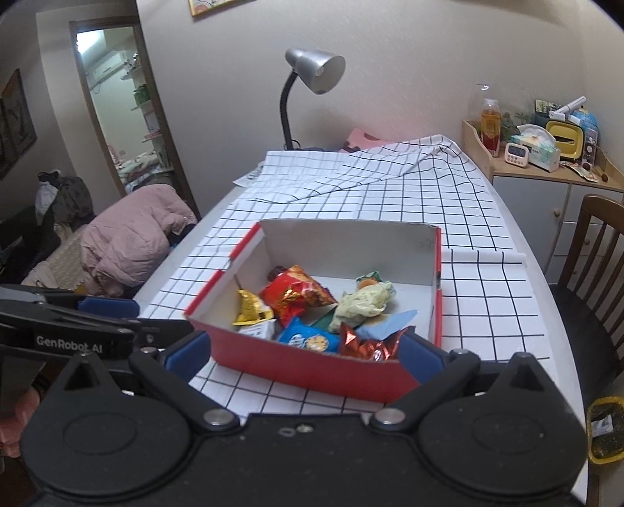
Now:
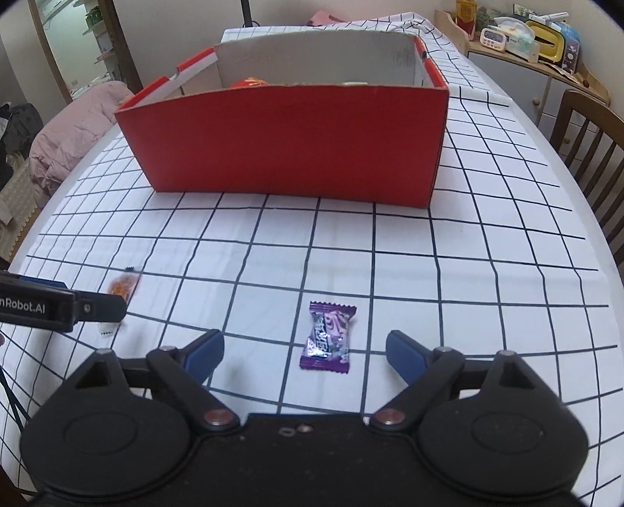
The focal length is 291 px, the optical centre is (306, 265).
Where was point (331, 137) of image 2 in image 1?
[353, 377]
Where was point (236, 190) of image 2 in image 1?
[283, 382]
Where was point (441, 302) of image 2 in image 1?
hidden
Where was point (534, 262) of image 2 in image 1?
hidden
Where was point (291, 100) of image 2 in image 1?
[325, 359]
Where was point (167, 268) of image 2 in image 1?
hidden
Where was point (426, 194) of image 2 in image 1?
hidden
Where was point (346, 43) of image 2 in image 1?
[376, 233]
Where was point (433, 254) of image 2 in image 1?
hidden
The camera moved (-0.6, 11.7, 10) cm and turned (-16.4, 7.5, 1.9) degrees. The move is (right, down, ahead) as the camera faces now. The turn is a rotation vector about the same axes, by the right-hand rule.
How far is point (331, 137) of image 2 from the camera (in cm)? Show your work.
Match in image 1: (353, 377)
Lens distortion: too large to triangulate
Depth ≈ 18.7 cm
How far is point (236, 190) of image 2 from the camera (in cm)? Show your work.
Match in image 1: (283, 382)
Lens distortion: too large to triangulate
Depth ≈ 26.0 cm
